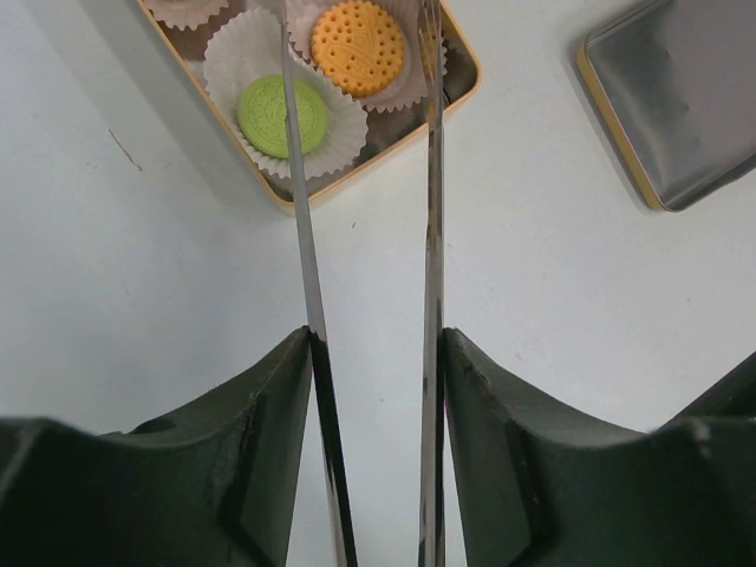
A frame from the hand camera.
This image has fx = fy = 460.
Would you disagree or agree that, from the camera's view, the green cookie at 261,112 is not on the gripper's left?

disagree

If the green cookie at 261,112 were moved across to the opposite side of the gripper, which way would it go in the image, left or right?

right

